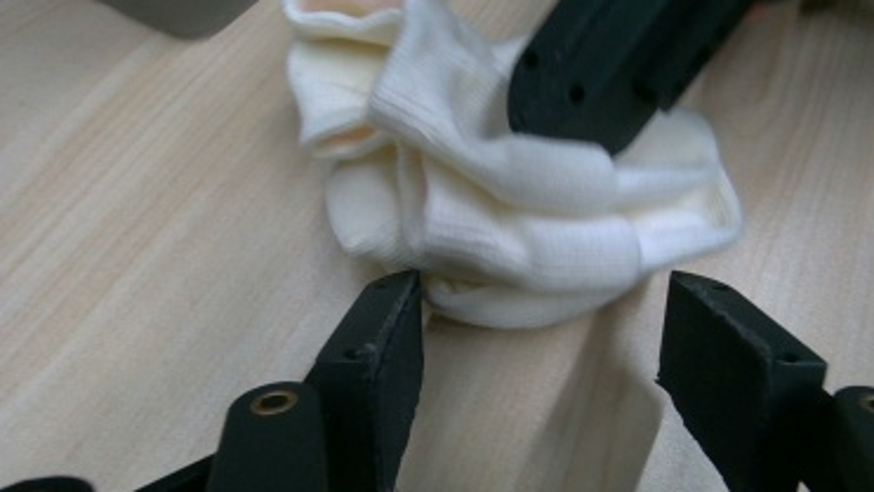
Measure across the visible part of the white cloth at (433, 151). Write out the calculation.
Actual size ~ 8.2 cm
Endpoints: (292, 86), (675, 263)
Size in pixels = sqrt((675 - 292)**2 + (263 - 86)**2) = 422 px
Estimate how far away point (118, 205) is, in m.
0.119
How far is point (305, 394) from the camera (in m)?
0.063
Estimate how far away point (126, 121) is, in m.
0.128
